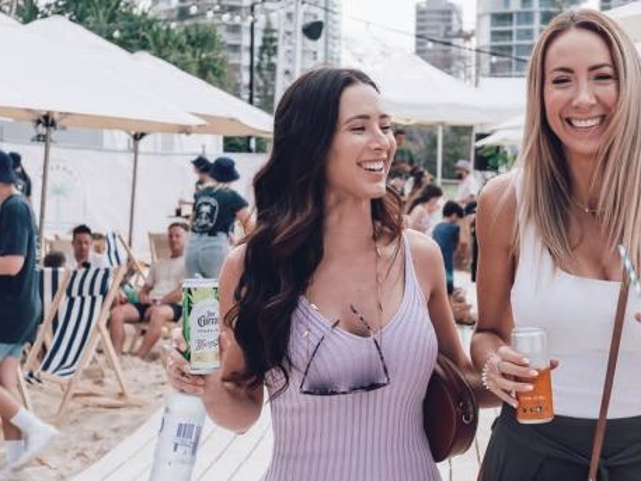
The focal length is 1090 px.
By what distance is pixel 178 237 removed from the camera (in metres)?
10.6

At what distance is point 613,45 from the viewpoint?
2.21 meters

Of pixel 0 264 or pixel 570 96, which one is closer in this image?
pixel 570 96

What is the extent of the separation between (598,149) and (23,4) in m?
55.9

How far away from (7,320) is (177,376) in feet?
12.8

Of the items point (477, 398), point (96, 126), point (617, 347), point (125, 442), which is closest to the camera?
point (617, 347)

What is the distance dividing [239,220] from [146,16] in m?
51.9

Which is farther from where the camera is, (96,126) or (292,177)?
(96,126)

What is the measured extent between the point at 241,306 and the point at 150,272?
26.5ft

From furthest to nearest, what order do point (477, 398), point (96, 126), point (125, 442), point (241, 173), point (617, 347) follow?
point (241, 173)
point (96, 126)
point (125, 442)
point (477, 398)
point (617, 347)

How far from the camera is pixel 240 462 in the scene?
17.1 ft

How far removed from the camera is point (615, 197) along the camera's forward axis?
2217 millimetres

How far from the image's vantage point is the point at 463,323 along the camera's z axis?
10116mm

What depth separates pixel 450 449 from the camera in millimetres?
2428

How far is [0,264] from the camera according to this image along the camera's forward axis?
5930mm

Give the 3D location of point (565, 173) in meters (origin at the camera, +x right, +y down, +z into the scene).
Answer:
(0.54, -0.15, 2.37)

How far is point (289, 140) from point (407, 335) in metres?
0.53

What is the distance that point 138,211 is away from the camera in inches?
781

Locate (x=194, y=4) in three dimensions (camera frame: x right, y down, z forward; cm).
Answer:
(-358, -668, 3089)

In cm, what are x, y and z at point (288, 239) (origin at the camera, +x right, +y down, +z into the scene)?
(-7, 0, 252)

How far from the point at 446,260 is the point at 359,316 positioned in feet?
25.5

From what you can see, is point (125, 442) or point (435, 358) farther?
point (125, 442)

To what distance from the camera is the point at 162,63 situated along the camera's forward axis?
46.0 feet
